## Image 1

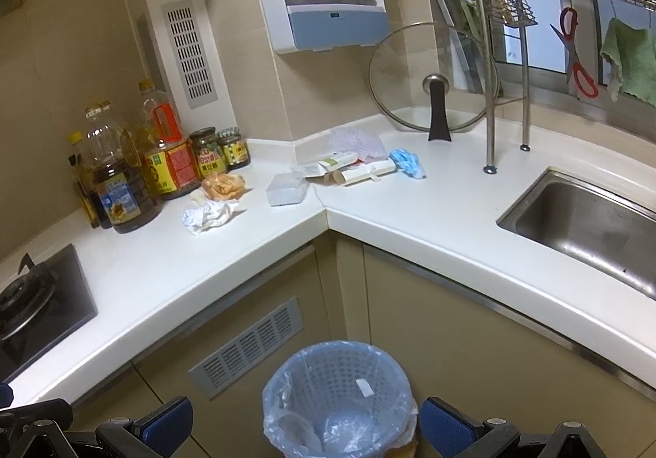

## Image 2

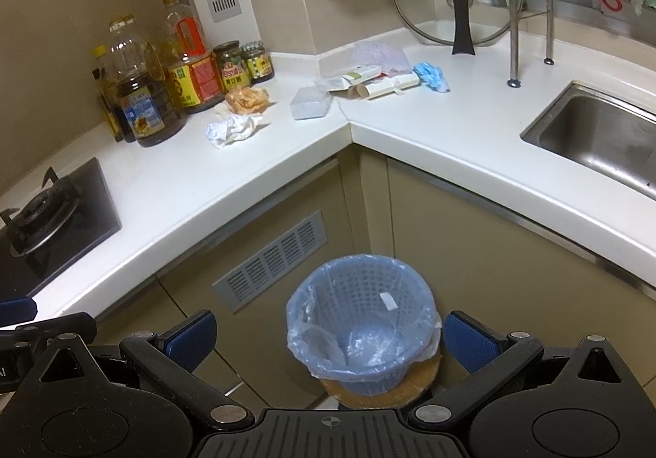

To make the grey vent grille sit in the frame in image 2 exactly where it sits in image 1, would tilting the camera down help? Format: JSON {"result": "no"}
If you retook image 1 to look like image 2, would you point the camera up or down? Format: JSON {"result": "down"}
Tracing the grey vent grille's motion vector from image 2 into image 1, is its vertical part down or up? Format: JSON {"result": "down"}
